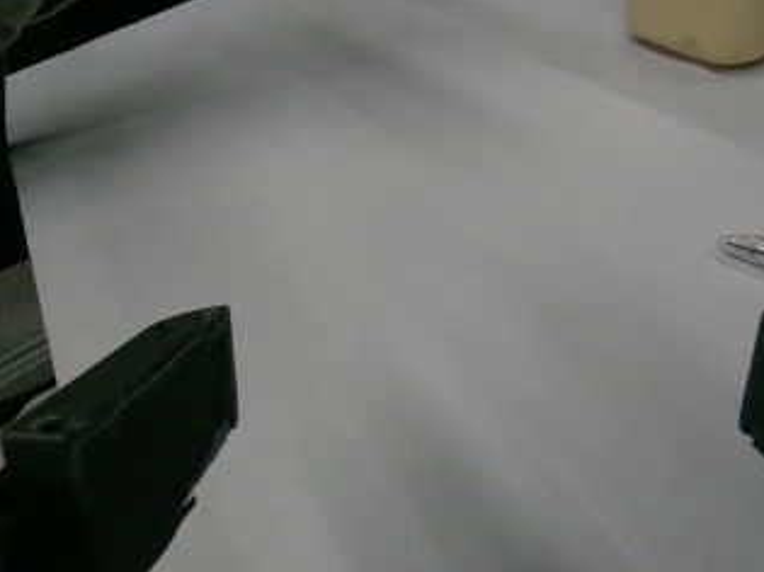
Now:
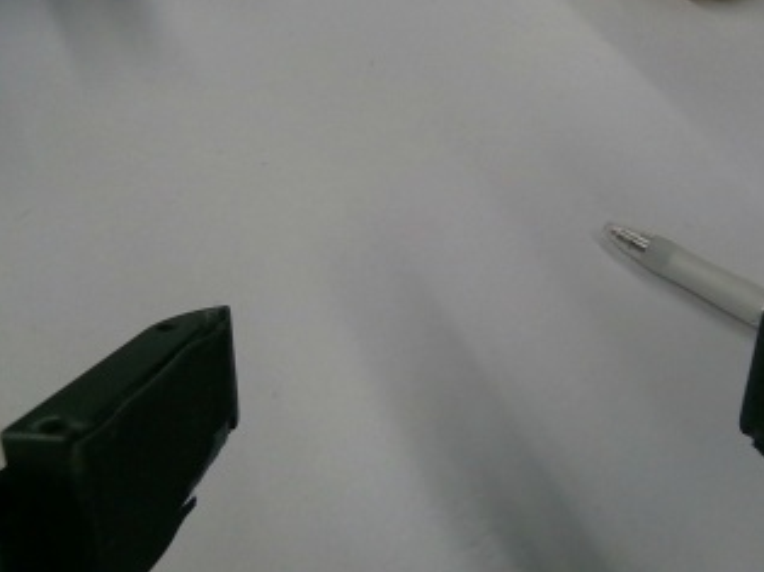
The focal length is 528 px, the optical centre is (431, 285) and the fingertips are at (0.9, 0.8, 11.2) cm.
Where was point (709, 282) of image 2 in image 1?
out of view
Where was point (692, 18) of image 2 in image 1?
[727, 85]
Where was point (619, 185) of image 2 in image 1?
[718, 209]
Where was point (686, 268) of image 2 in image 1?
out of view
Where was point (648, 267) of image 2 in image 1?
out of view
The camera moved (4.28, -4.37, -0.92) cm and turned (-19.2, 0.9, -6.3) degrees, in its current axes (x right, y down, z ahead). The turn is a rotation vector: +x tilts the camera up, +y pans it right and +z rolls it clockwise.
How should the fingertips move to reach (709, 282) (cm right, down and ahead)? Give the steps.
Match in image 1: out of view, so can't triangulate
Depth by eye ≈ 16.8 cm
Right of the camera = (x - centre x) × depth / focal length = (709 - 431) × 16.8 / 528 = 8.8 cm
Down from the camera = (y - centre y) × depth / focal length = (282 - 285) × 16.8 / 528 = -0.1 cm
Offset = (right, down, depth) - fingertips = (8.8, -0.1, 16.8) - (0.9, 0.8, 11.2) = (7.9, -0.9, 5.6) cm
Between the fingers? no
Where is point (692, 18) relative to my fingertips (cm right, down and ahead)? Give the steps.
Match in image 1: (727, 85)
Lens distortion: small
Corrected for the turn = (727, 85) rotated by (19.2, -0.9, 6.3) degrees = (810, -109)
Disparity in y = -109 - 18 = -127 px
Pixels from centre = -109 - 285 = -394 px
Depth = (focal length × move down - pixels from centre × move ahead) / disparity = (528 × (-4.37) - (-394) × (-0.92)) / (-127) = (-2307.36 - 362.48) / (-127) = -2669.84 / (-127) = 21.0 cm
Right of the camera ≈ 10.5 cm
Down from the camera ≈ -10.8 cm
Offset = (right, down, depth) - fingertips = (10.5, -10.8, 21.0) - (0.9, 0.8, 11.2) = (9.6, -11.6, 9.8) cm
Between the fingers? no
